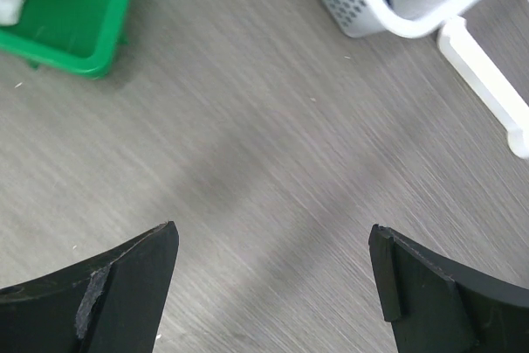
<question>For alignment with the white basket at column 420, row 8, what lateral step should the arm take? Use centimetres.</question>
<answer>Maybe 13.0 cm to the right.</answer>
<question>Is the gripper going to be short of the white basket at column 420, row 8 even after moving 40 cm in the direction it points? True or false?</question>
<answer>false</answer>
